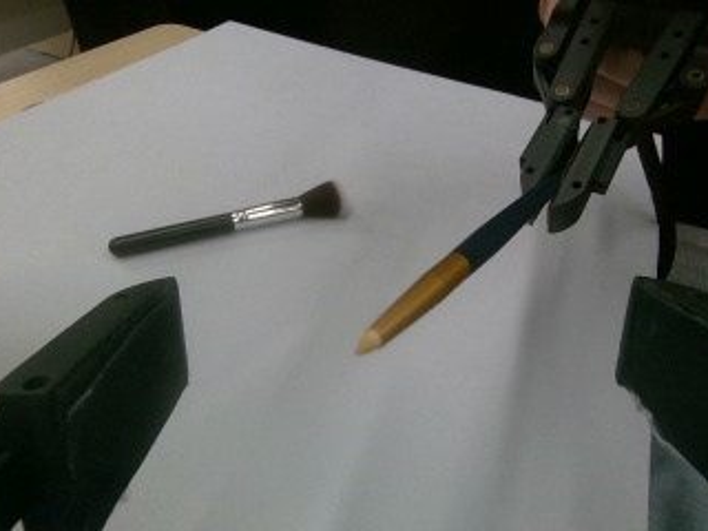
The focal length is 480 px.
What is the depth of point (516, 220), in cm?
13.8
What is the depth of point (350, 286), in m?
0.29
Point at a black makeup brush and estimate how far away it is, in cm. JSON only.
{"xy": [226, 222], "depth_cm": 30.2}
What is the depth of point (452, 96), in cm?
48.1
